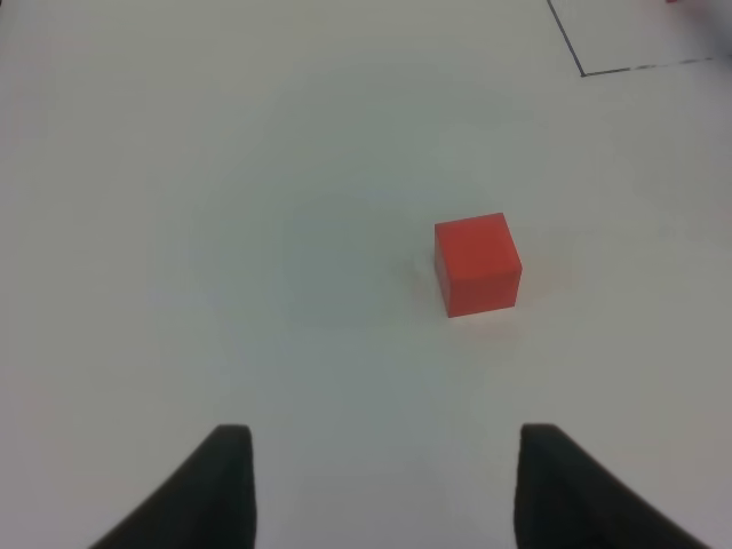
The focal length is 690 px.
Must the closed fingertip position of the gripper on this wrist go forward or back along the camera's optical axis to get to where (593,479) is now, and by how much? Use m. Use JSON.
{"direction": "back", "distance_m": 0.024}

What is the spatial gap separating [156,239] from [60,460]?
14.3 cm

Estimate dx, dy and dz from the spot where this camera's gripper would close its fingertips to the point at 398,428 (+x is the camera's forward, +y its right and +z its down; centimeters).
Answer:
(23.0, 1.0, 4.6)

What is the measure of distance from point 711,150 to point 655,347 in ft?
0.536

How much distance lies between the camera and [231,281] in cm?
41.2

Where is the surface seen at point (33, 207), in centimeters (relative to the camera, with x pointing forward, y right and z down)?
(45.3, -21.9, -4.6)

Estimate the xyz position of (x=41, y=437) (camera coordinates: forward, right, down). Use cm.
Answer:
(36.0, -17.0, 8.1)

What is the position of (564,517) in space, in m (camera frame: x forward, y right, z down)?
(0.099, 0.027, 0.034)

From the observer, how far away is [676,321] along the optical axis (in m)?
0.384

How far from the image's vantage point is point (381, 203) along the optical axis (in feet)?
1.456

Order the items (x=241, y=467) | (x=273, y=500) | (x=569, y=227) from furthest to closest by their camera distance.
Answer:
1. (x=569, y=227)
2. (x=273, y=500)
3. (x=241, y=467)

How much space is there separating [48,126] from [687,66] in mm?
462

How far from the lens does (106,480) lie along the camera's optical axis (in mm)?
345

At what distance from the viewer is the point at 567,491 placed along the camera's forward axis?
9.7 centimetres

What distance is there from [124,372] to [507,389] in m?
0.206

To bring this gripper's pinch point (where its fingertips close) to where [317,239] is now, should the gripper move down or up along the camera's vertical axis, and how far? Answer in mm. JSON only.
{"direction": "up", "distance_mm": 54}

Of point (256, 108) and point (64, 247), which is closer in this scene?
point (64, 247)

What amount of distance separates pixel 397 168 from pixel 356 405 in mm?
173

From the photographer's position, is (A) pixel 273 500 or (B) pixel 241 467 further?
(A) pixel 273 500

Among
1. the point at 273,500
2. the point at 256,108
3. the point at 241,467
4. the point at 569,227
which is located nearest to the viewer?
the point at 241,467

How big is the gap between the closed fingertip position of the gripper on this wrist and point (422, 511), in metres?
0.221

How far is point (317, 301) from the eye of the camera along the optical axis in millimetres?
401

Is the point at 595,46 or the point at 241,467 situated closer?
the point at 241,467

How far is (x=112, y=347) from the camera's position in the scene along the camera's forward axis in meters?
0.390

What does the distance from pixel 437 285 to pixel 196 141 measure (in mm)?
205

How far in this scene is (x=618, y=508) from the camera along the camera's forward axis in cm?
9.2

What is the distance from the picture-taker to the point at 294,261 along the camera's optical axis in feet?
1.376
